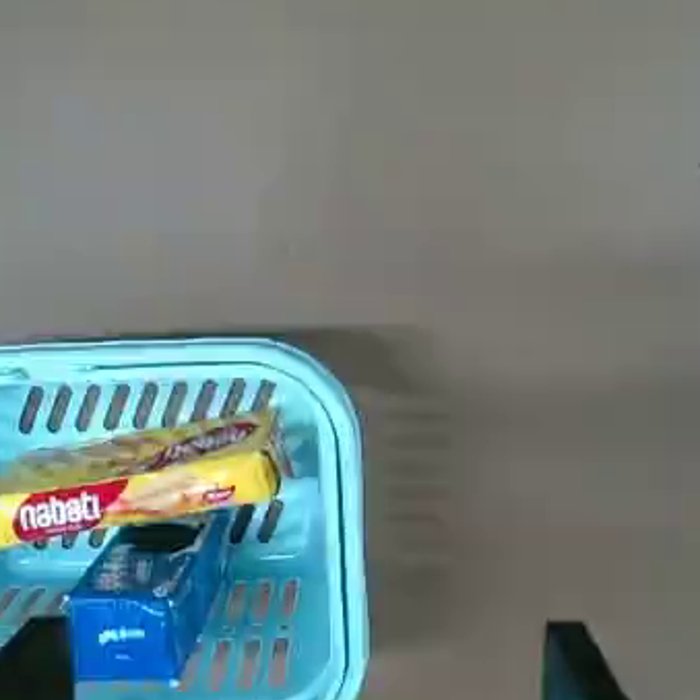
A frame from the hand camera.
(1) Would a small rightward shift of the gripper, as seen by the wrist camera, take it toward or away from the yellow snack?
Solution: away from
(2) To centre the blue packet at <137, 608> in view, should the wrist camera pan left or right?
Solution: left
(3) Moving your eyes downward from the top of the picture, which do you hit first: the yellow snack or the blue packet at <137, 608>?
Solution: the yellow snack
